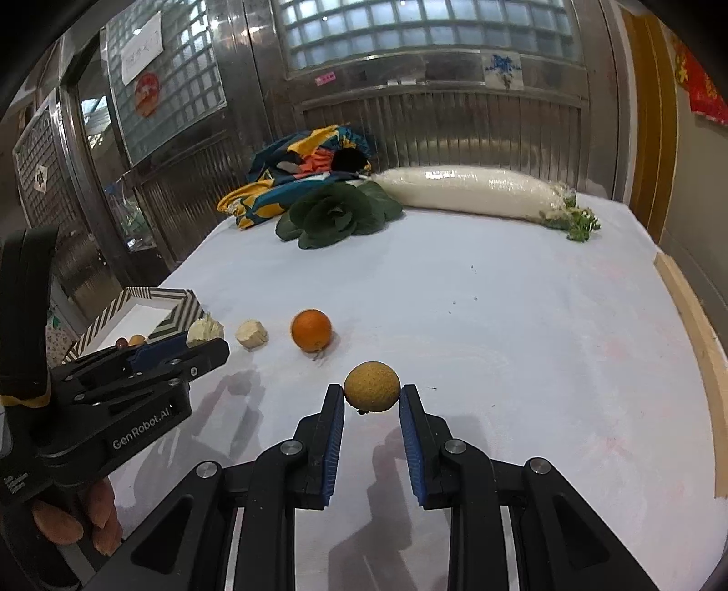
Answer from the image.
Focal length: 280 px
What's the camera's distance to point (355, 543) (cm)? About 11.4 cm
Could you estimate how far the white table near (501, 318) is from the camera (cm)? About 21.1 cm
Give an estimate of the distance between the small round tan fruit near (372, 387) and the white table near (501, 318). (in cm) About 14.7 cm
